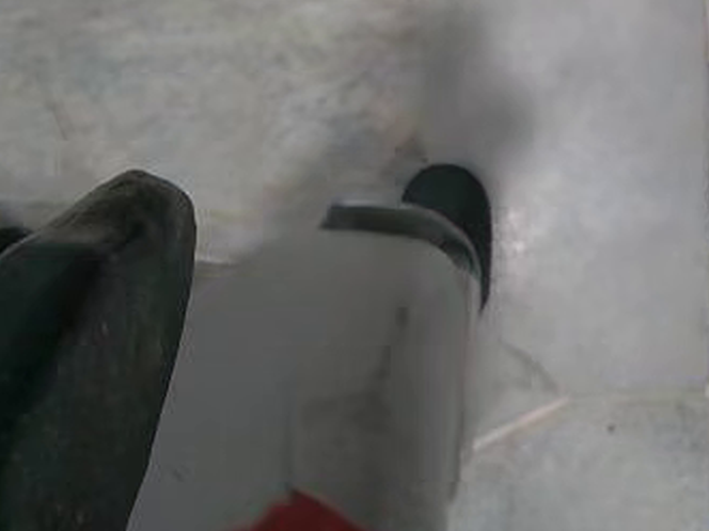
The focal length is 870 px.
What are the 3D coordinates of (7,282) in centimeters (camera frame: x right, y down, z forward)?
(-2.8, 0.1, 7.3)

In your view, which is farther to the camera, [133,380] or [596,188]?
[596,188]

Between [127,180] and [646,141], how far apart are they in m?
0.568

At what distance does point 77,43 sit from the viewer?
0.655 metres

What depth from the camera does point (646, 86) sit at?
603mm

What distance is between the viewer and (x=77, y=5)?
0.651 meters

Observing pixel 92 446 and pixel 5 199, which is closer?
pixel 92 446

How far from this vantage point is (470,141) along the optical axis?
625 millimetres

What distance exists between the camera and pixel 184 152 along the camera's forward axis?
65.5 centimetres

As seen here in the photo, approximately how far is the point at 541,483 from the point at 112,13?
474 millimetres

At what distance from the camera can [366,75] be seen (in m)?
0.630

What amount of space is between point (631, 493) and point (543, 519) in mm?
66

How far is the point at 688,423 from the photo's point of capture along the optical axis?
627 mm

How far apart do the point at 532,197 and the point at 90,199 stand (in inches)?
21.96

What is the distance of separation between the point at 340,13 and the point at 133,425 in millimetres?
576

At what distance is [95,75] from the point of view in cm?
65.7

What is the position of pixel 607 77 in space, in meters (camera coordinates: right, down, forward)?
(0.182, -0.135, 0.606)

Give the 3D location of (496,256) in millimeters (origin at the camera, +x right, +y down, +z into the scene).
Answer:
(104, -6, 634)

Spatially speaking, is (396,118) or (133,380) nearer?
(133,380)

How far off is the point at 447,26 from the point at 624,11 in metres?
0.128

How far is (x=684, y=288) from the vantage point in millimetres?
616
